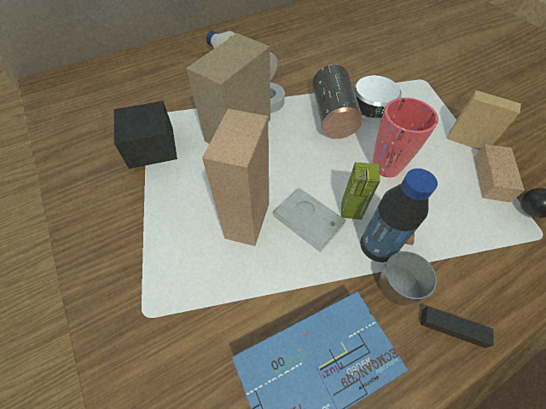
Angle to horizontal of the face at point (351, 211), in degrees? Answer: 90
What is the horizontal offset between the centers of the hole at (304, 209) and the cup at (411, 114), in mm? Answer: 165
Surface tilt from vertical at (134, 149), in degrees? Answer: 0
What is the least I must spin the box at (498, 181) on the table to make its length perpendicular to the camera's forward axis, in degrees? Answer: 79
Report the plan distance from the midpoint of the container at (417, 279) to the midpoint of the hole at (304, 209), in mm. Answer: 155
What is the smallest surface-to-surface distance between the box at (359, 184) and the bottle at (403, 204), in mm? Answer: 19
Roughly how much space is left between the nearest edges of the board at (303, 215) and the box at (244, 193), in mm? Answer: 12
